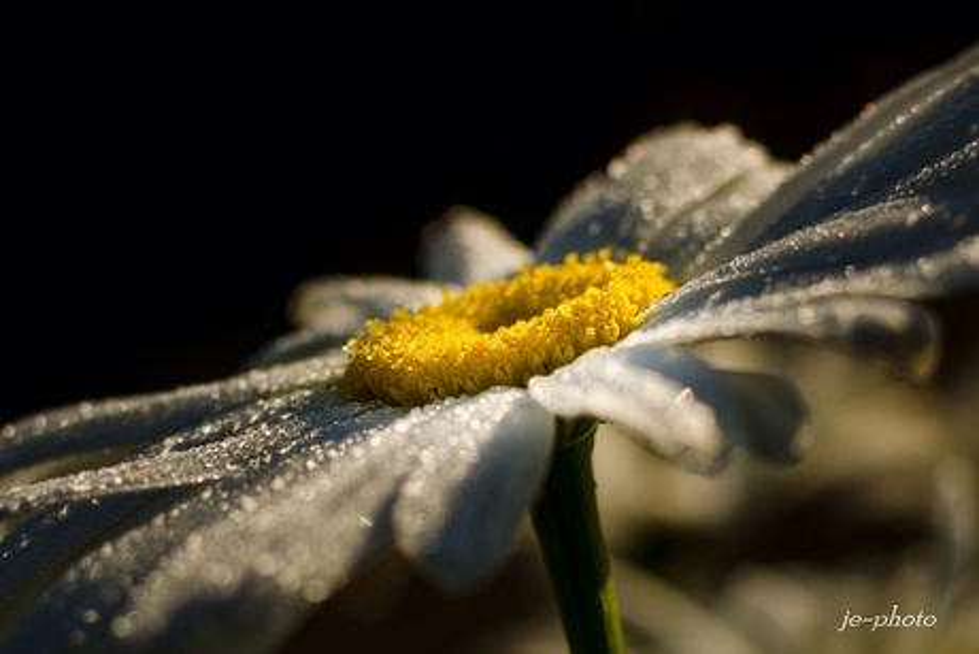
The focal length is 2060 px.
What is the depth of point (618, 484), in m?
0.159
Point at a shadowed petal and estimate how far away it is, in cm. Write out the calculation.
Position in the image: (667, 199)
Edge pixels: (539, 241), (784, 165)
Size in the image = √((784 − 539)² + (241 − 165)²) = 257 px
Actual size ≈ 1.5 cm
Depth = focal length × actual size / size in the image = 2060 × 1.5 / 257 = 12.0 cm
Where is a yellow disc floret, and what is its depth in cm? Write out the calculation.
Position in the image: (501, 331)
Edge pixels: (343, 382), (667, 280)
Size in the image = √((667 − 343)² + (382 − 280)²) = 340 px
Actual size ≈ 1.7 cm
Depth = focal length × actual size / size in the image = 2060 × 1.7 / 340 = 10.3 cm
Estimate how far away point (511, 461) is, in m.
0.084
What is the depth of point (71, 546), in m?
0.093
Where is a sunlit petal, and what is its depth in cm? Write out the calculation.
Position in the image: (671, 403)
Edge pixels: (531, 380), (797, 429)
Size in the image = √((797 − 531)² + (429 − 380)²) = 270 px
Actual size ≈ 1.1 cm
Depth = focal length × actual size / size in the image = 2060 × 1.1 / 270 = 8.4 cm
